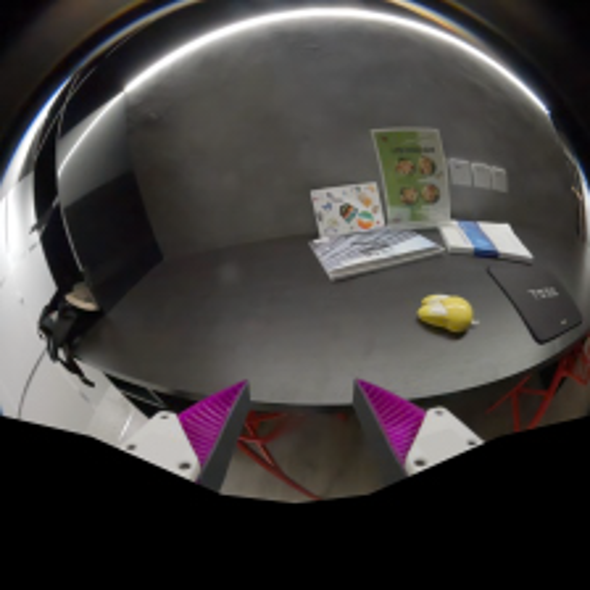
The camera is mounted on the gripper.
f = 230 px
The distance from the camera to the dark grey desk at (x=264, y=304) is 45.5 cm.
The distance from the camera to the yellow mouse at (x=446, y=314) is 28.7 cm.
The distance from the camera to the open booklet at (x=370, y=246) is 56.1 cm.
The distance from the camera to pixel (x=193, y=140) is 61.7 cm.
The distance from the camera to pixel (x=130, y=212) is 70.9 cm.
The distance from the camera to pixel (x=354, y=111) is 51.2 cm.
